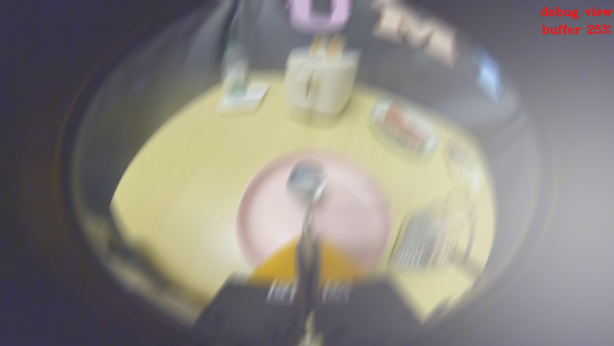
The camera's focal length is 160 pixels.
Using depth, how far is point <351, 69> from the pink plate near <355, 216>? 333 millimetres
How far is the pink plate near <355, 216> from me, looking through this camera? 223 millimetres
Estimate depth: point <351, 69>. 247 millimetres
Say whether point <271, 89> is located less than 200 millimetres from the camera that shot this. no
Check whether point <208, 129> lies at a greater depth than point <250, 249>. yes
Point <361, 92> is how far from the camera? 450 millimetres
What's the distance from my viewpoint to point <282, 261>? 101 millimetres
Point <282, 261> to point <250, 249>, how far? 98 millimetres
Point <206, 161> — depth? 266 millimetres
